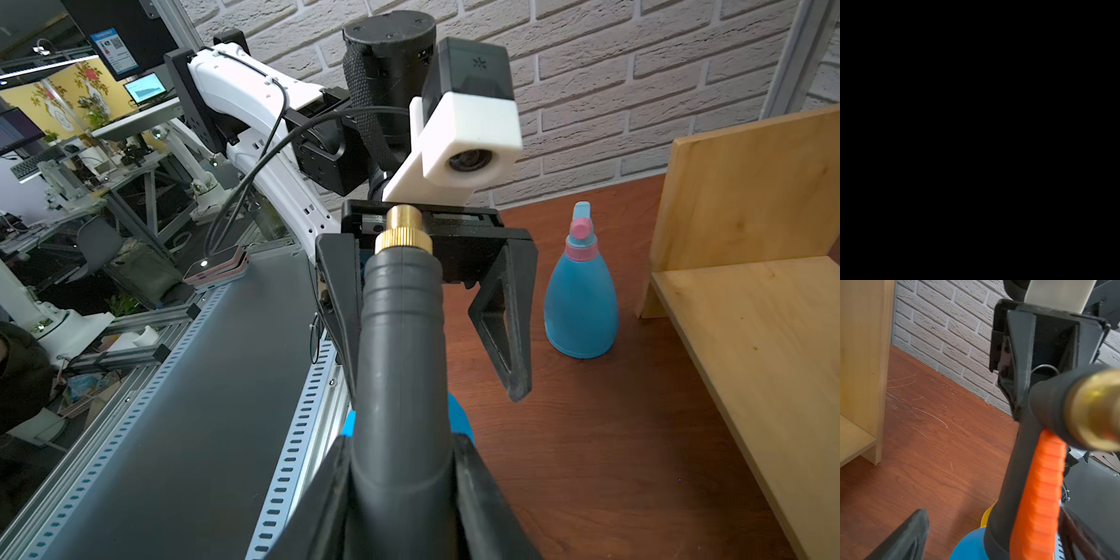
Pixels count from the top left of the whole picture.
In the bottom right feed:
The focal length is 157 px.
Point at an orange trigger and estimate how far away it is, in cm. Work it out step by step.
Location: (1040, 486)
Edges: (1022, 494), (1060, 498)
Span in the image = √((1060 − 1022)² + (498 − 494)²) = 38 px
Real span ≈ 1.8 cm
Distance from the camera = focal length × real span / span in the image = 157 × 1.8 / 38 = 7.4 cm
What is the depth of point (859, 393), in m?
0.236
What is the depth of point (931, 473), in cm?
35.6
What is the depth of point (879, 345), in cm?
18.8
